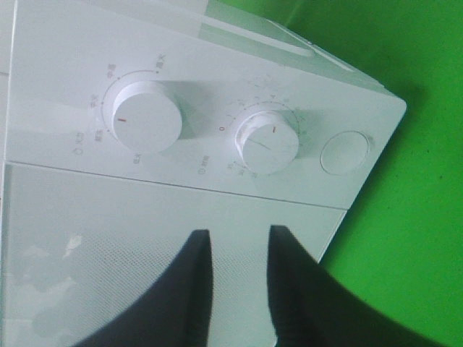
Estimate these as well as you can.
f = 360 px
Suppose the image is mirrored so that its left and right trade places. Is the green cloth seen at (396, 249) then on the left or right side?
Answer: left
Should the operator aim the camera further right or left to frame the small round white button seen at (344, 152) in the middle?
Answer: right
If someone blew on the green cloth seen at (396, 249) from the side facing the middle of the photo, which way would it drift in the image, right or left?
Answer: right
